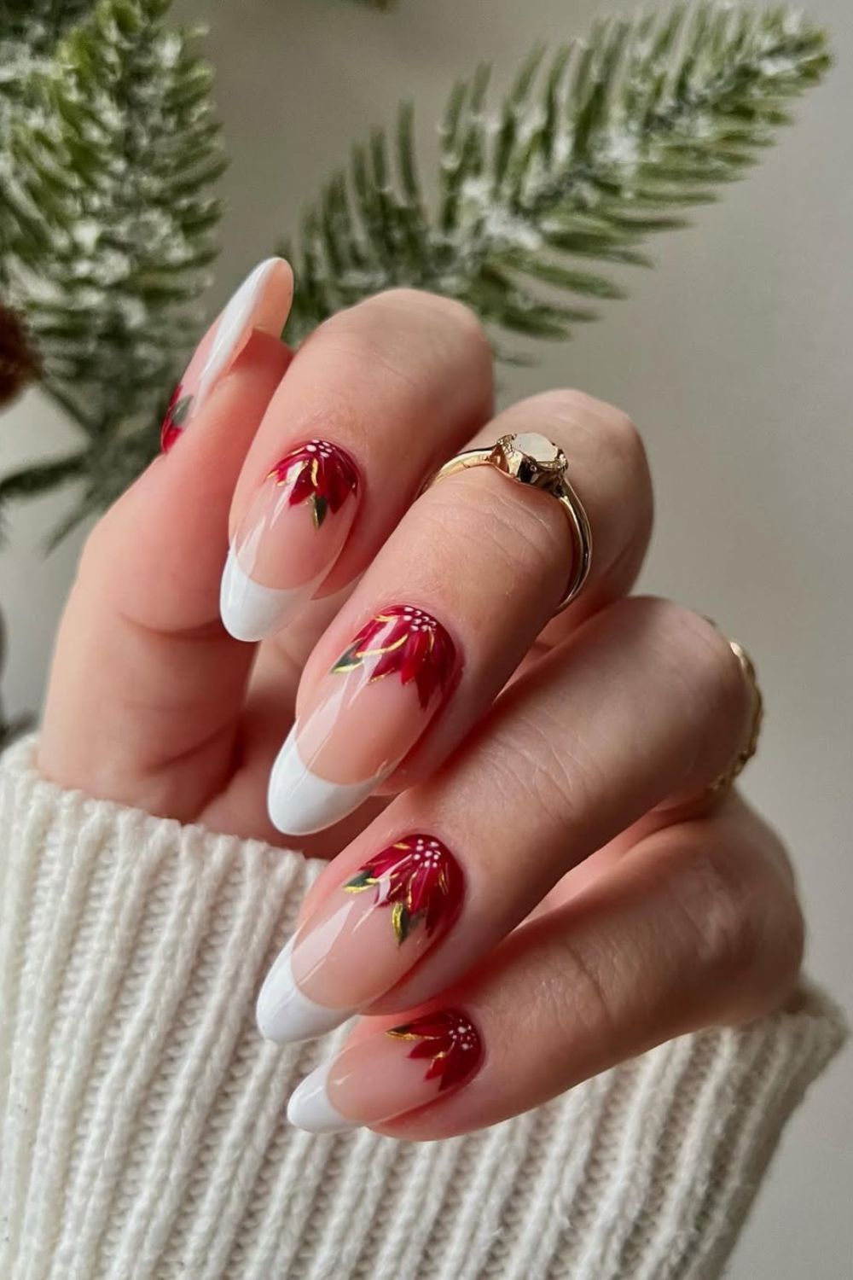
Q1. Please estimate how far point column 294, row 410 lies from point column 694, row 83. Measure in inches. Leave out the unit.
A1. 2.5

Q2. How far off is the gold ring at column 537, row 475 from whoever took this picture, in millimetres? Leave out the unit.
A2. 109

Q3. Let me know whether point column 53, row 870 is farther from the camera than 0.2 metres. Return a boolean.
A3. false

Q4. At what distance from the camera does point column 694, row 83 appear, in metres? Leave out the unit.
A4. 0.140

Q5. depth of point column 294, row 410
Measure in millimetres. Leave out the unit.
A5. 108

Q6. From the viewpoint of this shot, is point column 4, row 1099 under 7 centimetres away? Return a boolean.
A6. false

